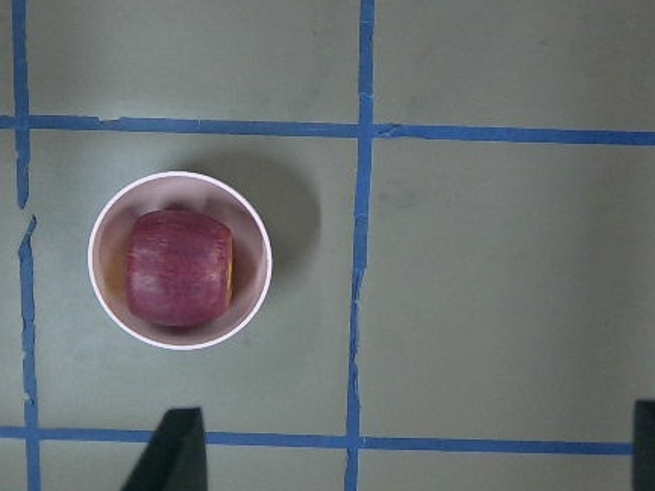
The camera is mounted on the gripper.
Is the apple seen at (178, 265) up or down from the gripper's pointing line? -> down
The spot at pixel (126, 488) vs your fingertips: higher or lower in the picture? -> lower
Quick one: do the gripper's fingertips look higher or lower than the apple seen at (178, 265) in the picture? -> lower
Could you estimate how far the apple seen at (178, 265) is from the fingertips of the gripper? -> 32.4 centimetres
